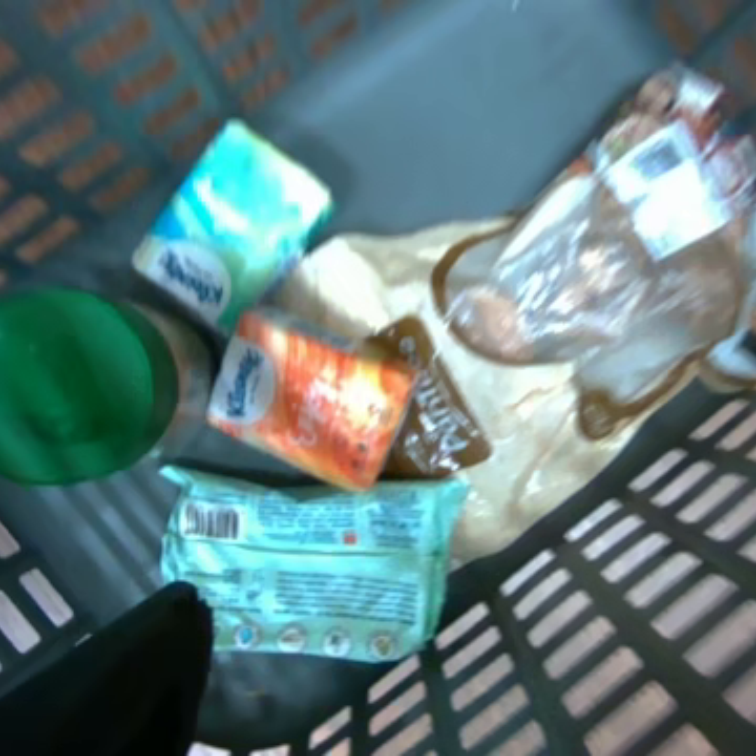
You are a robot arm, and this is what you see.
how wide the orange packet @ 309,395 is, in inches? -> ~2.1 in.
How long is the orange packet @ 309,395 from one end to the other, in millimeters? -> ~77 mm.
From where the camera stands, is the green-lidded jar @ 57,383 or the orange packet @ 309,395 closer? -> The green-lidded jar.
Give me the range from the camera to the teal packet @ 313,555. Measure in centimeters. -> ~28.5 cm.
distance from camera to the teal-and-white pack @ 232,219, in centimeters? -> ~27.9 cm.
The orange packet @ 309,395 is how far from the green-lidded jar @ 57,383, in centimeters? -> ~8.8 cm.
